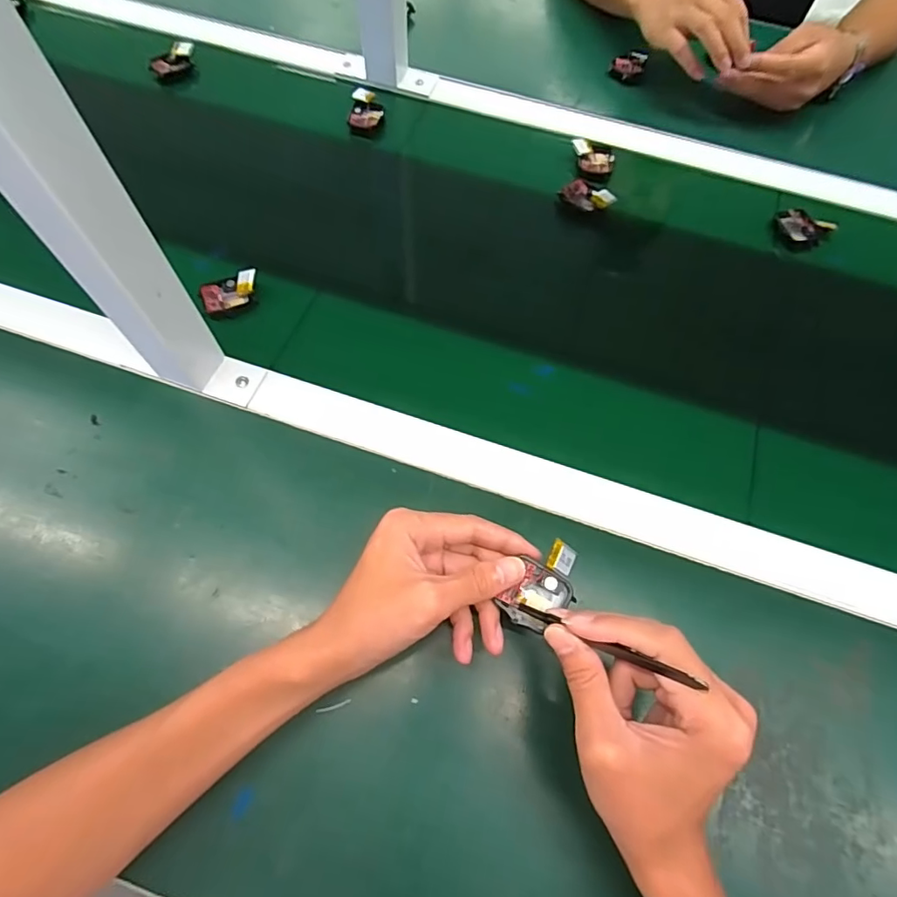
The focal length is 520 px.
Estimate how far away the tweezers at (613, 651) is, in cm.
27.4
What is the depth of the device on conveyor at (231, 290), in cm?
46.4
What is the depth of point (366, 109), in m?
0.576
